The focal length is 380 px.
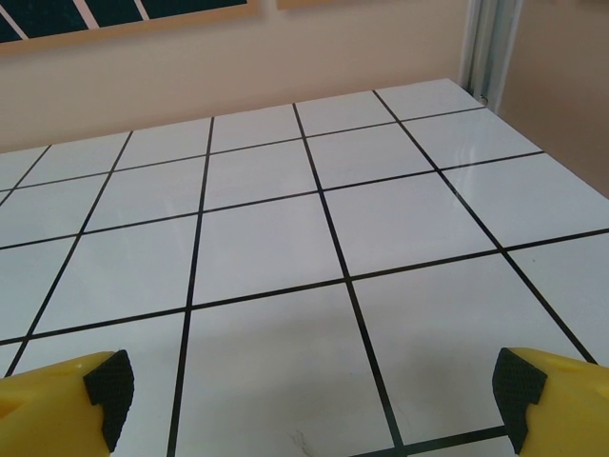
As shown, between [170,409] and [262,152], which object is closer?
[170,409]

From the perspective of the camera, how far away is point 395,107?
42.3 centimetres

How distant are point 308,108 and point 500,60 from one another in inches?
9.20

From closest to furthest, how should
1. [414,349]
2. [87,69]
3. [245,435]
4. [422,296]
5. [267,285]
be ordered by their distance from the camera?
[245,435] → [414,349] → [422,296] → [267,285] → [87,69]

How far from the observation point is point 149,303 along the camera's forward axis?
0.789 feet

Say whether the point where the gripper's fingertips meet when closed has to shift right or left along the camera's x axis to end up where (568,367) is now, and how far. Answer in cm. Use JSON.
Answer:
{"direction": "right", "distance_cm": 5.2}

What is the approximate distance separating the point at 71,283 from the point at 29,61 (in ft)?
0.968

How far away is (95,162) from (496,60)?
1.555 ft

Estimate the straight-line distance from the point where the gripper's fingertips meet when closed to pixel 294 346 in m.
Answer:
0.115

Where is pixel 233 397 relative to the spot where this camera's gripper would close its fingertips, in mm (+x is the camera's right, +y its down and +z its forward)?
(-37, 48, 93)

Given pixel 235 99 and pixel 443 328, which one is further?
pixel 235 99

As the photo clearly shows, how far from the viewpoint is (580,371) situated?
0.074 m

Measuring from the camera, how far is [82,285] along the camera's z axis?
10.25 inches

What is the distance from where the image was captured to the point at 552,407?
0.072m

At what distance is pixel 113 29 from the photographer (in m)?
0.399

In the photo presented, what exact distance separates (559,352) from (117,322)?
0.246 m

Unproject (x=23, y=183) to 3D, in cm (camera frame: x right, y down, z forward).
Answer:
(-29.2, -5.1, 38.7)

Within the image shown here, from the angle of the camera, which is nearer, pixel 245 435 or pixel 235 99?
pixel 245 435

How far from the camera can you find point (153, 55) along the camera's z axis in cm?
41.8

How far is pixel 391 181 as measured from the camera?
31.3 centimetres

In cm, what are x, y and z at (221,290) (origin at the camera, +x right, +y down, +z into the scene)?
(-5.3, 3.7, 24.1)

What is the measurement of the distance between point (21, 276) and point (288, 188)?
0.214 metres

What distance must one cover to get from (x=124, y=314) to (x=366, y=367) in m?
0.153

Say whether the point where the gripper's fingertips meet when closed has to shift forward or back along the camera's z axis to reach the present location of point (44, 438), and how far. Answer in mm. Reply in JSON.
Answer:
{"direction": "back", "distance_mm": 28}

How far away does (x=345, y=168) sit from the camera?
335mm

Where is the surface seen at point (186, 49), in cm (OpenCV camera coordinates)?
(-13.3, -20.5, 42.0)

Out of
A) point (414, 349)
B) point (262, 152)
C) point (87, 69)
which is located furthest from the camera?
point (87, 69)
